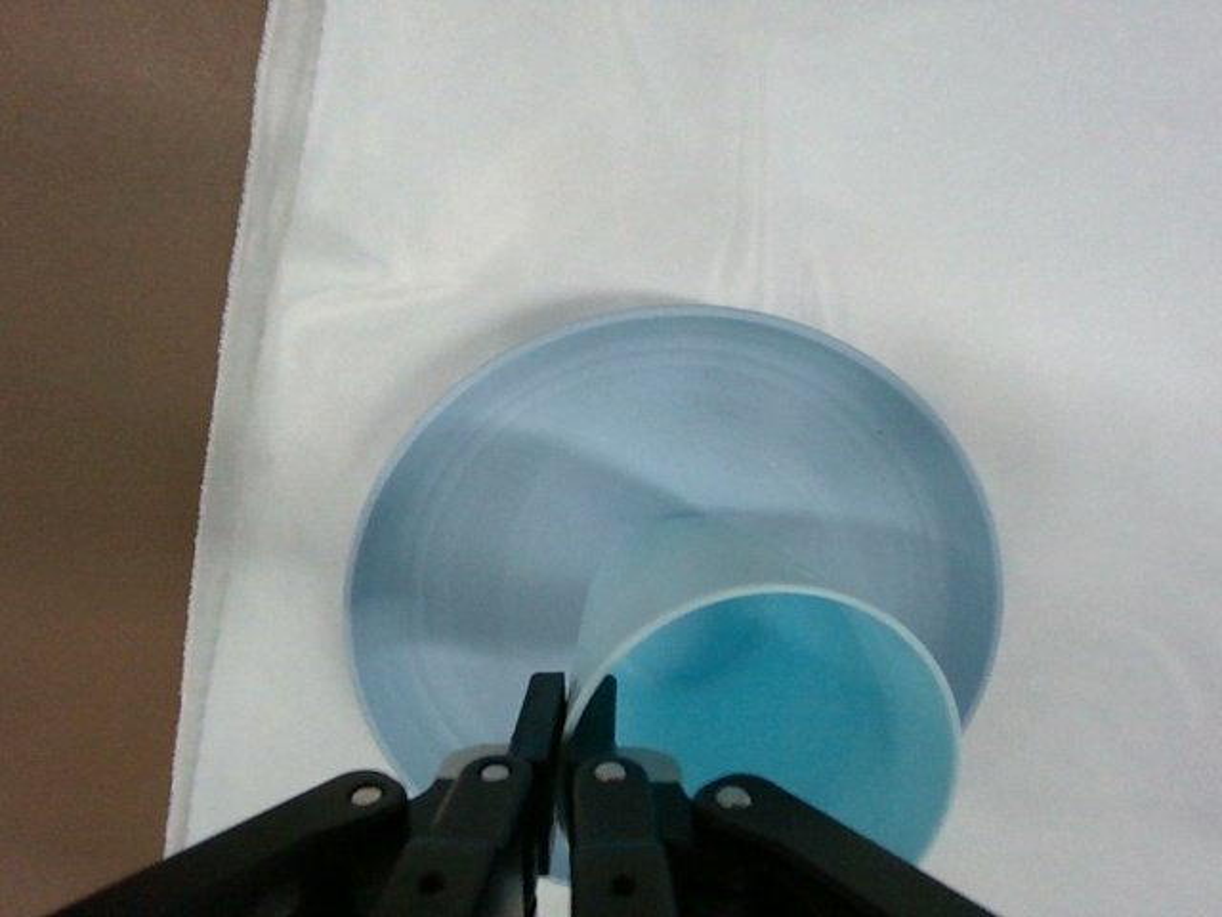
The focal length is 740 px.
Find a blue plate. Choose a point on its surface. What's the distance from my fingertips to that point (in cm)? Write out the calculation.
Where the fingertips would meet: at (570, 746), depth ~ 16.4 cm
Blue plate: at (625, 421), depth ~ 22.3 cm
Forward = object depth - fingertip depth = 22.3 - 16.4 = 5.9 cm
Right of the fingertips ~ 1.3 cm
Down from the fingertips ~ -7.6 cm
Straight-line distance = sqrt(forward**2 + right**2 + down**2) = sqrt(5.9**2 + 1.3**2 + (-7.6)**2) = 9.7 cm
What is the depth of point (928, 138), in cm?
21.0
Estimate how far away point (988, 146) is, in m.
0.21
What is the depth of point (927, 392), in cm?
23.1
